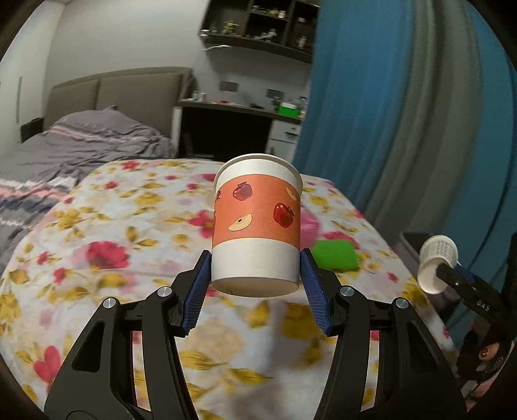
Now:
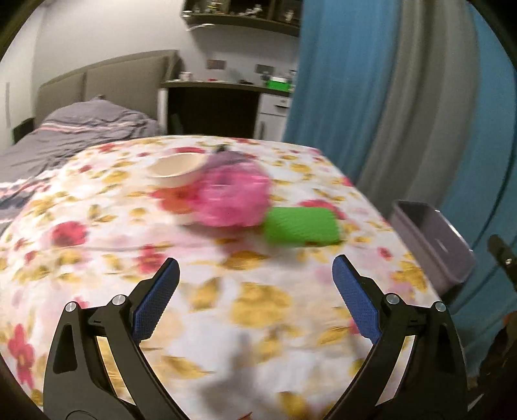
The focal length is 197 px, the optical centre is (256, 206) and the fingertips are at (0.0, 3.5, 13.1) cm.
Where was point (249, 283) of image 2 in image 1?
[292, 303]
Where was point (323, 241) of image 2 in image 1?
[346, 268]
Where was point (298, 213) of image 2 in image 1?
[325, 245]
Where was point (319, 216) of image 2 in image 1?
[342, 247]
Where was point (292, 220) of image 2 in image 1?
[323, 251]
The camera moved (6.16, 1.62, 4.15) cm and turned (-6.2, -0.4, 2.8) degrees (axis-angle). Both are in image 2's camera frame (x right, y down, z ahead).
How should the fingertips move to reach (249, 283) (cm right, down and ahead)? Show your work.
In image 1: (292, 303)
Lens distortion: too large to triangulate
Depth by eye ≈ 20.2 cm
Right of the camera ≈ -0.7 cm
Down from the camera ≈ 8.3 cm
From the fingertips = (right, down, depth) - fingertips = (-0.7, 8.3, 20.2) - (0.0, 3.5, 13.1) = (-0.7, 4.8, 7.1) cm
Between the fingers? no
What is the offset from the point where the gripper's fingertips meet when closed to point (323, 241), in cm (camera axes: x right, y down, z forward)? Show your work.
In image 1: (346, 268)
Lens distortion: too large to triangulate
Depth by eye ≈ 26.3 cm
Right of the camera ≈ 9.5 cm
Down from the camera ≈ 5.0 cm
From the fingertips = (right, down, depth) - fingertips = (9.5, 5.0, 26.3) - (0.0, 3.5, 13.1) = (9.5, 1.5, 13.2) cm
Between the fingers? no
